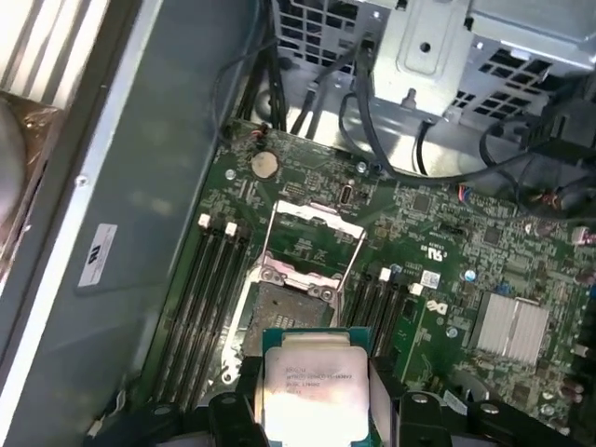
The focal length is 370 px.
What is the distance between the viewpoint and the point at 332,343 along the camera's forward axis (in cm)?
15.7

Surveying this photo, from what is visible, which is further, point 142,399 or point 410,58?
point 142,399

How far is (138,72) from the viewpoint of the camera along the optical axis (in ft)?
0.462

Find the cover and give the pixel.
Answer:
(317, 212)

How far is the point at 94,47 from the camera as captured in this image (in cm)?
13.7

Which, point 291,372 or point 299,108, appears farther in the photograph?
point 299,108

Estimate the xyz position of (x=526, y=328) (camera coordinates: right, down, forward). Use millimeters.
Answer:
(166, 72, 263)

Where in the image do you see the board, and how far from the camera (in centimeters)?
[447, 280], 27.6 centimeters

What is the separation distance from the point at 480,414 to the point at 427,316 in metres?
0.179

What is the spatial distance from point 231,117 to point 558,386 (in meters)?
0.317

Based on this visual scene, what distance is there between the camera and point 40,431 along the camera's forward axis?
0.172 m

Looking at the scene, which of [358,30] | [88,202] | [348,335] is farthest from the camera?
[358,30]

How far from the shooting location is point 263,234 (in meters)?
0.281

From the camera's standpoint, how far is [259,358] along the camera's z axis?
0.151 m

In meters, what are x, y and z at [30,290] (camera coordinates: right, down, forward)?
(-0.096, 0.022, 0.132)

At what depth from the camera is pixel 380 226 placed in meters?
0.278

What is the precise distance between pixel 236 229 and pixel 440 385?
0.179m

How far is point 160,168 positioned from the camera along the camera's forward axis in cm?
20.6

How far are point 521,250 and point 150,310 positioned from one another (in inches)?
10.93

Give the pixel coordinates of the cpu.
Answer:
[312, 377]
